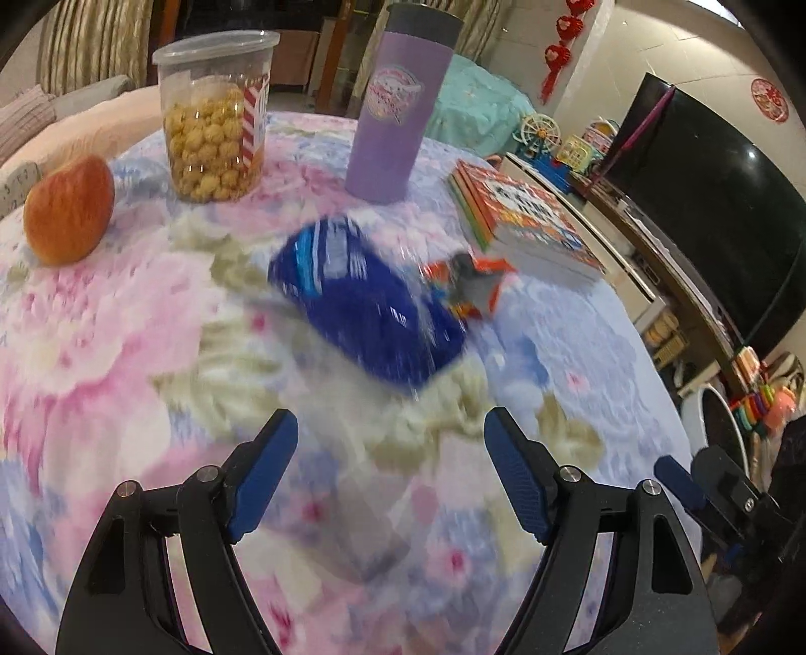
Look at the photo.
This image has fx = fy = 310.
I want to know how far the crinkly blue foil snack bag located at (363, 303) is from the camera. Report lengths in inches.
It's roughly 5.0 in from the lens.

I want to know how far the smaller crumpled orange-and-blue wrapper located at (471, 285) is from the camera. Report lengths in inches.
It's roughly 7.3 in from the lens.

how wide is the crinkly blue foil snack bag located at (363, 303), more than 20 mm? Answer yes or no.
Yes

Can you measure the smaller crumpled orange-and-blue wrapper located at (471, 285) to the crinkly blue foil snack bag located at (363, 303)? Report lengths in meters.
Roughly 0.087 m.

